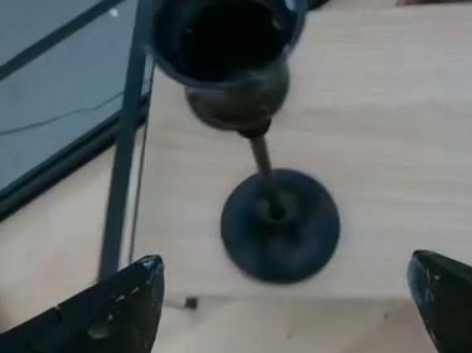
Euclidean distance to the black candle stick holder seen at 231,10 from fingertips: 2.6 inches.
